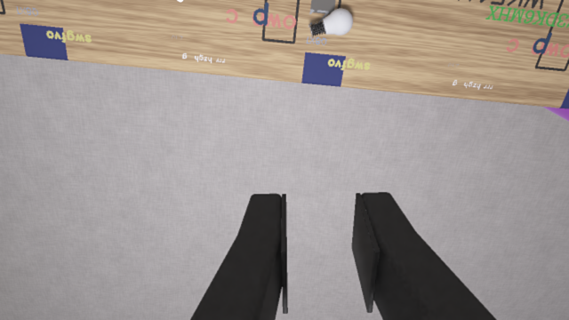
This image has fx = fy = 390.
Give the depth of the bulb @ 333,24 relative to the camera. A rough figure will do.
I'd estimate 0.4 m.
Can you tell how far point 371,178 is from the camera? A rough figure will do.
Its depth is about 1.3 m.
Find the distance between point 157,205 and the camera. A rough figure will do.
That's 1.3 m.
How far apart, point to point, are point 46,220 and the bulb @ 333,24? A rough figure will do.
Best guess: 1.3 m.
How far off is point 46,220 from whoever took this picture? A rough figure will do.
About 1.3 m from the camera.
Does point 171,167 sit beyond the 0.55 m mark from the camera?
yep
